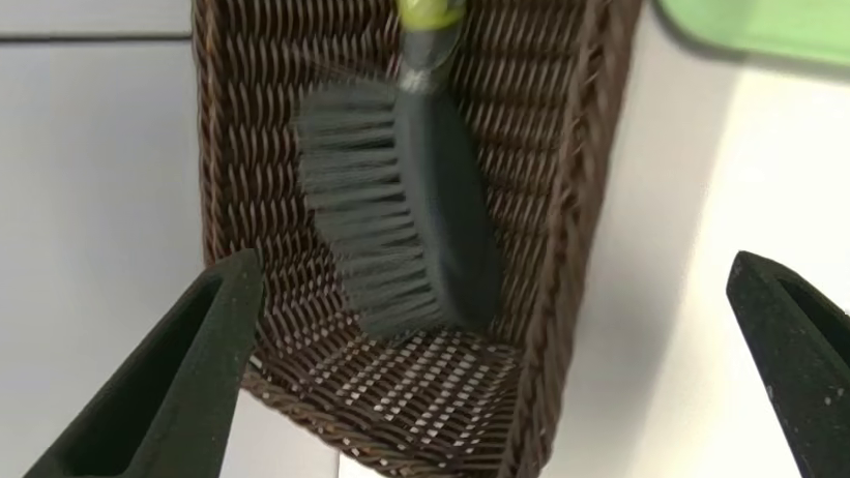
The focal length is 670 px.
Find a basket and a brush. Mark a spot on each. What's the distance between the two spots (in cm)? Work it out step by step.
Basket: pixel (427, 415), depth ~ 33.2 cm
Brush: pixel (406, 217), depth ~ 29.6 cm
Difference across the image ~ 9.4 cm
Depth difference = 33.2 - 29.6 = 3.6 cm
Straight-line distance = sqrt(difference across the image**2 + depth difference**2) = sqrt(9.4**2 + 3.6**2) = 10.1 cm
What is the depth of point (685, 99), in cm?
28.4
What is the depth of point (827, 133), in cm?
25.6
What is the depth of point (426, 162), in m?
0.274
